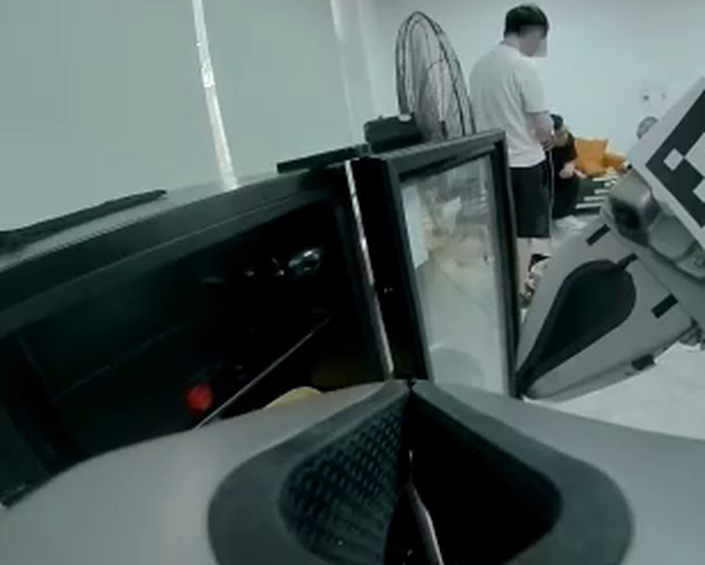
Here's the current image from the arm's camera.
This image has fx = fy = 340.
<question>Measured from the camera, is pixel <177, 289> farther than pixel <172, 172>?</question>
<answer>No</answer>
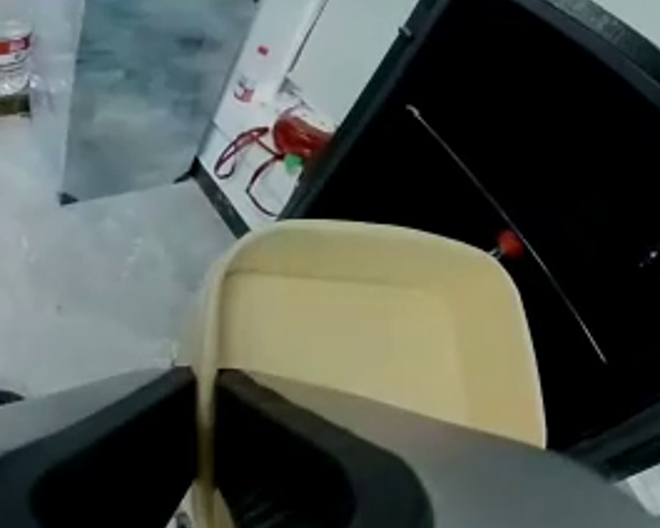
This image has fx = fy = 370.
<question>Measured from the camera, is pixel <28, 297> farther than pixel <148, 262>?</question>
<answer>No</answer>
